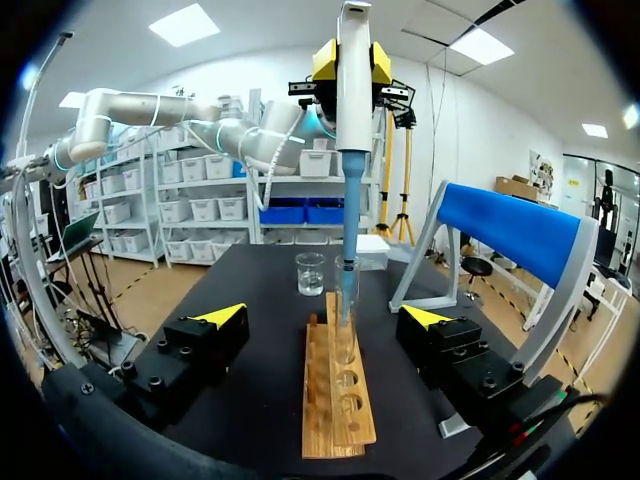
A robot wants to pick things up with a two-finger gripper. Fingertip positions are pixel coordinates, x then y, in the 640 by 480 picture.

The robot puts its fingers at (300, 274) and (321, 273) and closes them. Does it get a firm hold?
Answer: No

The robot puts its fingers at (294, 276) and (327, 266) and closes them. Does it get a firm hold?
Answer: Yes

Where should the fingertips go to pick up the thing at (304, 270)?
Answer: [[292, 270], [329, 270]]

